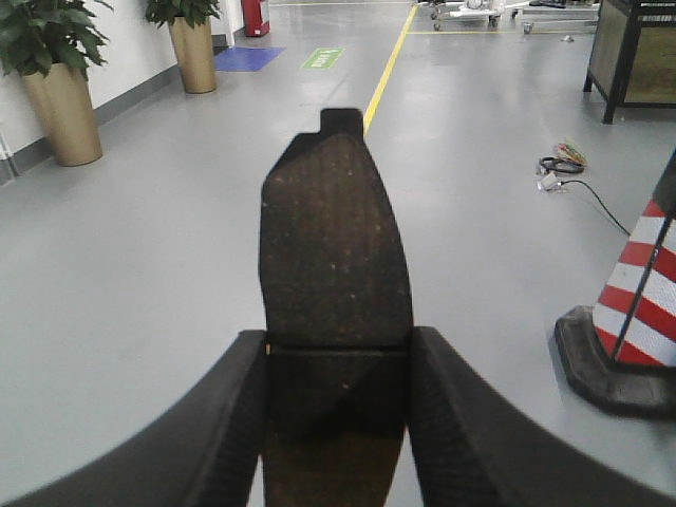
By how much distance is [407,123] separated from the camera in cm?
308.4

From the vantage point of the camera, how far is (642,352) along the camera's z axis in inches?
50.52

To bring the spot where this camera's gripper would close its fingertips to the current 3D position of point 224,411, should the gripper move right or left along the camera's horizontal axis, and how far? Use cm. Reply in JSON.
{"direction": "left", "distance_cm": 1.7}

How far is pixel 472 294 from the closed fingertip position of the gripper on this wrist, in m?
1.662

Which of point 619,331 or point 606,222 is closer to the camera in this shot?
point 619,331

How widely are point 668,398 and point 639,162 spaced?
157.0 centimetres

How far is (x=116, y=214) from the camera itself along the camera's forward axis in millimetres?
2279

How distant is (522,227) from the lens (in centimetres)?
205.0

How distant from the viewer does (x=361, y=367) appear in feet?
0.359

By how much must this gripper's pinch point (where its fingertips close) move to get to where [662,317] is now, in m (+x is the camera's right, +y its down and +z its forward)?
(0.769, 0.159, 1.115)

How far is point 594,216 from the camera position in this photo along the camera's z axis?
2088 mm

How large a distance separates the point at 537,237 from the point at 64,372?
65.21 inches

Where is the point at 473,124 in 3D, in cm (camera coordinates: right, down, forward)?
(79.4, -65.6, 302.0)

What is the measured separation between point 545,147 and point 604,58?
82.7 centimetres

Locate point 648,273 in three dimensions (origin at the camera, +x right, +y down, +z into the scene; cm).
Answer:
(71.5, 8.2, 120.4)

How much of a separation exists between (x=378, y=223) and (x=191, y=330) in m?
1.601

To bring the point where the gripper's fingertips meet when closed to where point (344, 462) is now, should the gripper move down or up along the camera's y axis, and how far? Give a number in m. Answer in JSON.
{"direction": "down", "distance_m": 0.018}

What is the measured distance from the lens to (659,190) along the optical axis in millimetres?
1191

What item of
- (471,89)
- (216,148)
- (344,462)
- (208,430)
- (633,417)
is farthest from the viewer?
(471,89)

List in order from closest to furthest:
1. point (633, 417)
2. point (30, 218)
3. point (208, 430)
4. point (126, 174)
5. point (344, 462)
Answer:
point (208, 430)
point (344, 462)
point (633, 417)
point (30, 218)
point (126, 174)

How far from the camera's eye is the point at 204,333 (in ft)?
5.245

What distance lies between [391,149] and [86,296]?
1643mm

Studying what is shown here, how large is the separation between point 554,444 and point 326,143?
69 millimetres

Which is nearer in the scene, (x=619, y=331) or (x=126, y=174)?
(x=619, y=331)

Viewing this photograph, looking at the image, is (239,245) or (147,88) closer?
(239,245)

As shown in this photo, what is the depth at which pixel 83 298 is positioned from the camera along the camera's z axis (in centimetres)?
178.5

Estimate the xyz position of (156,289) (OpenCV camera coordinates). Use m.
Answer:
(-0.617, 0.181, 1.797)
